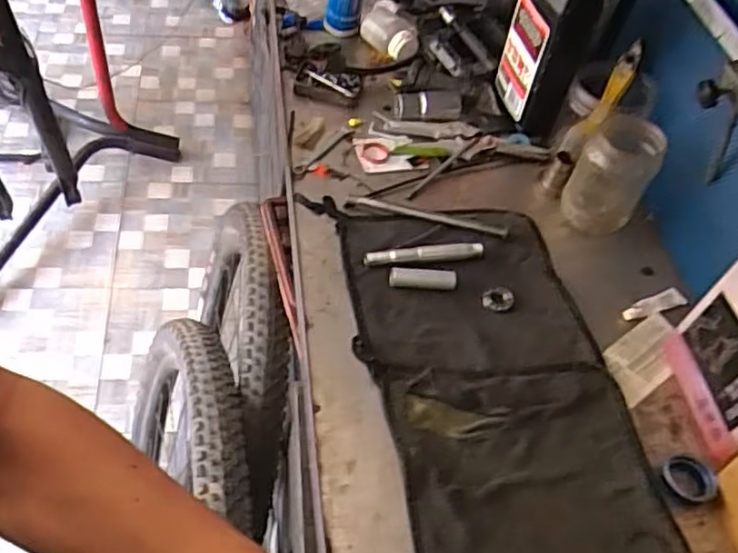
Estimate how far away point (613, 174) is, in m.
0.69
